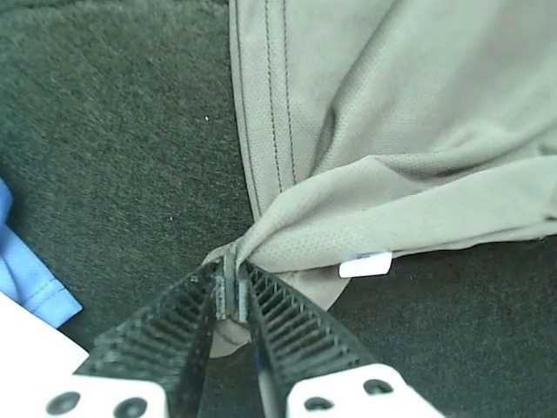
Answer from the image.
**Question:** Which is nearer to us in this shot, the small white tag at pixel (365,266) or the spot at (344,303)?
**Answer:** The small white tag at pixel (365,266)

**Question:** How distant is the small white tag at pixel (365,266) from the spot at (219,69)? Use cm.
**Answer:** About 9.4 centimetres

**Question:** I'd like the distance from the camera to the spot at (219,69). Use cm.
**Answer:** About 15.3 centimetres

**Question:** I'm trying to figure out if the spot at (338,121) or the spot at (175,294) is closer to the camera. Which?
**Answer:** The spot at (175,294)

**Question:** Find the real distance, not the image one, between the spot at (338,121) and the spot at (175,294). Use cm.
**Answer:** About 8.6 centimetres

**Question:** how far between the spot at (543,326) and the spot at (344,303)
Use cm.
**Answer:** About 9.5 centimetres

